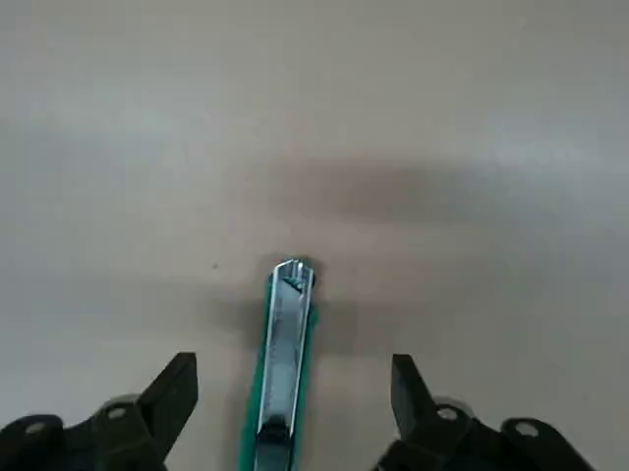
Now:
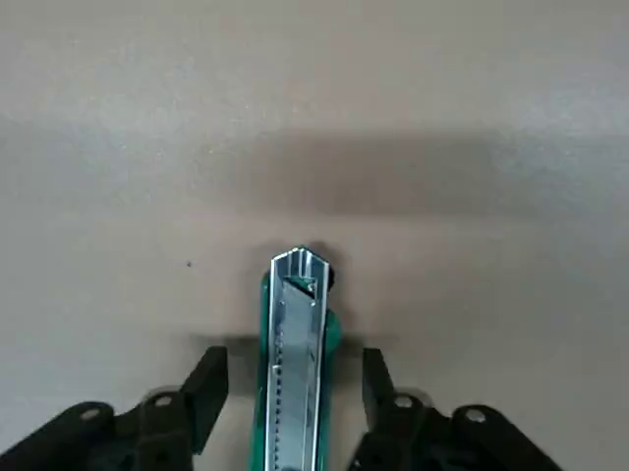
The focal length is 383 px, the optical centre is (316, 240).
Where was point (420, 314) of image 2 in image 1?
[374, 311]
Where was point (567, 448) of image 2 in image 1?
[474, 411]
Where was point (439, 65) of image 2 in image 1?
[393, 144]
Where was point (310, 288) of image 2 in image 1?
[299, 287]
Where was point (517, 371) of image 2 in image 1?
[441, 354]
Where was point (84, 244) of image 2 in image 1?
[138, 251]
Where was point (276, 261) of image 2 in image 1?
[278, 268]
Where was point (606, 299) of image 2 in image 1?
[501, 305]
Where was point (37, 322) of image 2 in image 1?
[97, 306]
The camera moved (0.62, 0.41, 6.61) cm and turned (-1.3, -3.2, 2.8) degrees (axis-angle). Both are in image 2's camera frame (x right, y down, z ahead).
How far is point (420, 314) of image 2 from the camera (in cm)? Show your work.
Same point in image 1: (374, 311)
Lens distortion: small
With the camera's turn undone = (374, 311) rotated by (1.3, 3.2, -2.8) degrees = (399, 299)
Disparity in x = 399 - 420 = -21 px
Pixels from centre = 399 - 316 = 83 px
Depth = (focal length * move right - pixels from centre * move ahead) / disparity = (383 * 0.62 - 83 * 6.61) / (-21) = (237.46 - 548.63) / (-21) = -311.17 / (-21) = 14.8 cm
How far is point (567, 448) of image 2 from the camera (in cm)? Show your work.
Same point in image 1: (474, 411)
Lens distortion: small
With the camera's turn undone = (474, 411) rotated by (1.3, 3.2, -2.8) degrees = (506, 396)
Disparity in x = 506 - 567 = -61 px
Pixels from centre = 506 - 316 = 190 px
Depth = (focal length * move right - pixels from centre * move ahead) / disparity = (383 * 0.62 - 190 * 6.61) / (-61) = (237.46 - 1255.9) / (-61) = -1018.44 / (-61) = 16.7 cm
